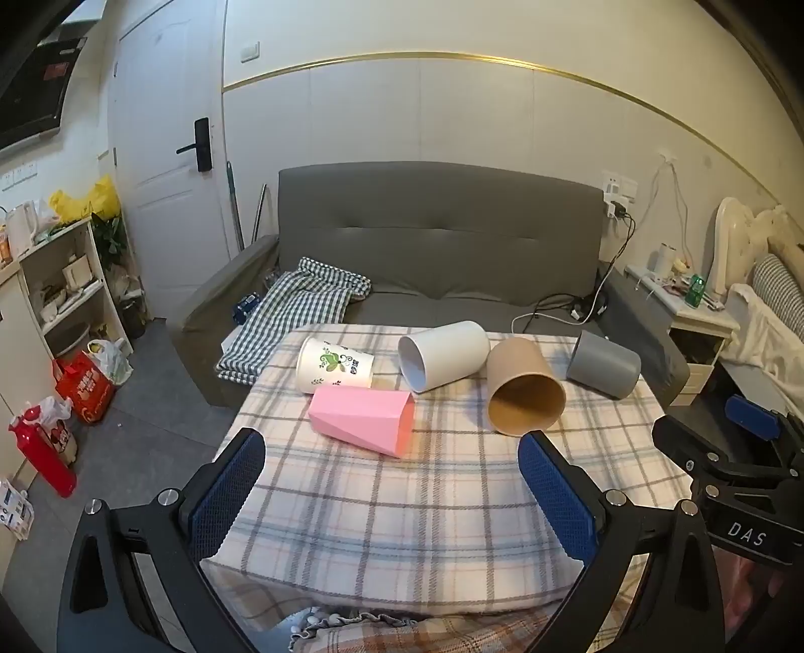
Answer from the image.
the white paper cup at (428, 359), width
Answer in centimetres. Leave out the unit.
6.6
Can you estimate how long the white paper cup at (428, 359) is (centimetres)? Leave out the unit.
11.6
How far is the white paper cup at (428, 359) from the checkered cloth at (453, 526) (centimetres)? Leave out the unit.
17.5
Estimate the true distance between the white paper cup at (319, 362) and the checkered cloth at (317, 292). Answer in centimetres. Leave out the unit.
62.0
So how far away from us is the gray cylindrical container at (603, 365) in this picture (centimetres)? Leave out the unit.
33.9
